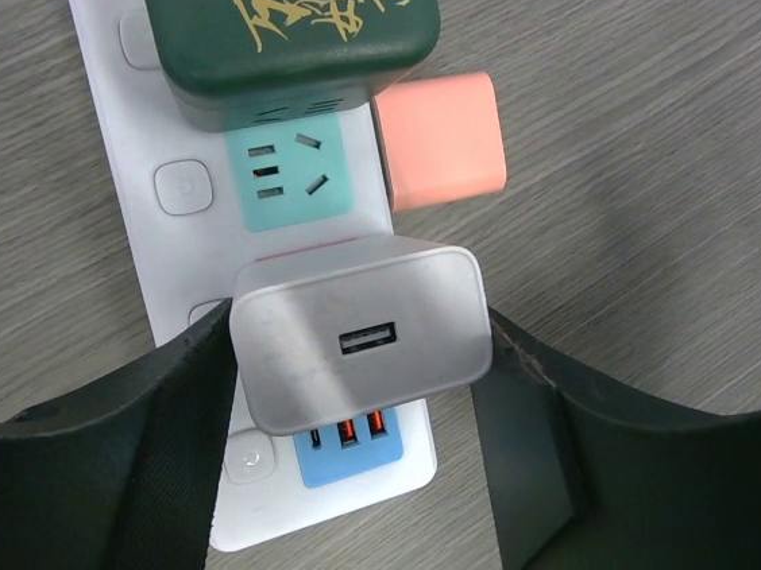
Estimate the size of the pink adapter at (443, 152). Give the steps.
Real span ≈ 4.0 cm
Edge pixels: (431, 78), (452, 200)
Apparent span = sqrt((452 - 431)^2 + (200 - 78)^2) = 124 px
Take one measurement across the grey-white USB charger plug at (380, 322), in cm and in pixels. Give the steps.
Real span ≈ 5.3 cm
Edge pixels: (237, 357), (484, 298)
Apparent span = sqrt((484 - 237)^2 + (357 - 298)^2) = 254 px
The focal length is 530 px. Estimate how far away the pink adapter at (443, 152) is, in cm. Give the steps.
Depth = focal length * real span / apparent span = 530 * 4.0 / 124 = 17.1 cm
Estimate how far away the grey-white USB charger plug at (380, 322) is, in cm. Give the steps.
Depth = focal length * real span / apparent span = 530 * 5.3 / 254 = 11.1 cm
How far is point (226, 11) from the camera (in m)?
0.10
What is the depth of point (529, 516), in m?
0.10
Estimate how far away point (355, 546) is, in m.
0.21
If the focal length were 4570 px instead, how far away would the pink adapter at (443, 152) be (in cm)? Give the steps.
Depth = focal length * real span / apparent span = 4570 * 4.0 / 124 = 147.4 cm
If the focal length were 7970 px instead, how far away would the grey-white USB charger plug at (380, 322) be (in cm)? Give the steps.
Depth = focal length * real span / apparent span = 7970 * 5.3 / 254 = 166.3 cm
